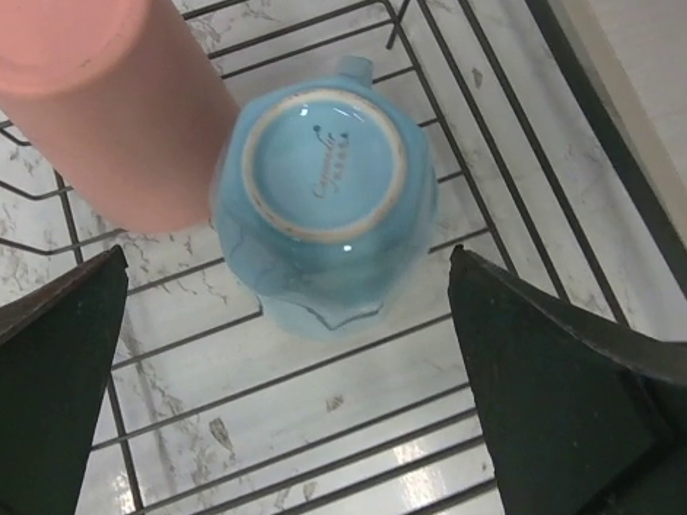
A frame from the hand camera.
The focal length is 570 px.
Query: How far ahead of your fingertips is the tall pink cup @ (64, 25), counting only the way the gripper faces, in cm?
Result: The tall pink cup @ (64, 25): 5.9 centimetres.
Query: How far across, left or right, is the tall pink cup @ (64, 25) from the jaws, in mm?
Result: For the tall pink cup @ (64, 25): 63 millimetres to the left.
